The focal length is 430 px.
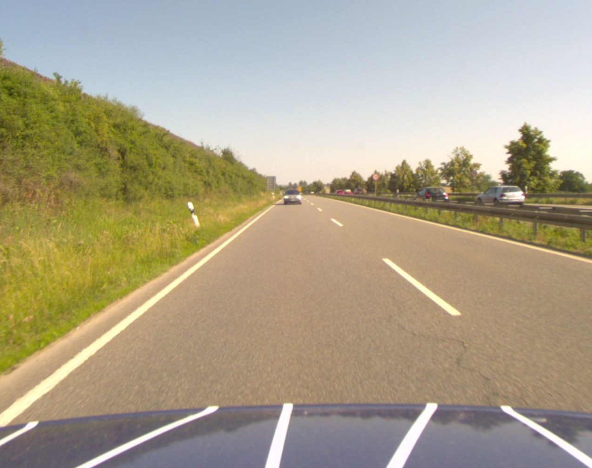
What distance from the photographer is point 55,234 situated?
1105 centimetres

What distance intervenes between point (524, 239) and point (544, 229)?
0.98 m

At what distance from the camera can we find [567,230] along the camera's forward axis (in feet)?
33.8

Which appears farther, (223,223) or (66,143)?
(223,223)

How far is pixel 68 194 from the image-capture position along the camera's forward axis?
43.0 feet

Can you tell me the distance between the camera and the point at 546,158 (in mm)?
39774

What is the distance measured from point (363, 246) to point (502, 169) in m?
36.6

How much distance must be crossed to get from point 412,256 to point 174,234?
631cm

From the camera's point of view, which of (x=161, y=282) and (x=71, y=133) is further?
(x=71, y=133)

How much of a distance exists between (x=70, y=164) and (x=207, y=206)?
52.2 feet

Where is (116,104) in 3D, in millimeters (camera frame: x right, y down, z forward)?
(-10951, -7902, 25053)

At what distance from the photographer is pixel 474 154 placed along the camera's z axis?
54143mm

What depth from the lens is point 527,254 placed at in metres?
9.86

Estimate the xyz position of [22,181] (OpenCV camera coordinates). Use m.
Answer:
(-7.10, -1.39, 10.83)

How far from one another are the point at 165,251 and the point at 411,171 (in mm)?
67040

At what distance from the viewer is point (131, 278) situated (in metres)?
7.55

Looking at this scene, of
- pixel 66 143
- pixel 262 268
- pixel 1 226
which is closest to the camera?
pixel 262 268

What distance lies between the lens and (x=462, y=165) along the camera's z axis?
5473 cm

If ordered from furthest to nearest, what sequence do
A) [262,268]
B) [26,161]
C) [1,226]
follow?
[26,161], [1,226], [262,268]

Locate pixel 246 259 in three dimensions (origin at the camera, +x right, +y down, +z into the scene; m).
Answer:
(-1.18, 0.57, 10.14)

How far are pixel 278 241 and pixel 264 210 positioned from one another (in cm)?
1916

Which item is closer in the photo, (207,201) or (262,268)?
(262,268)

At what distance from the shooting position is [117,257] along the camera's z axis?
955cm
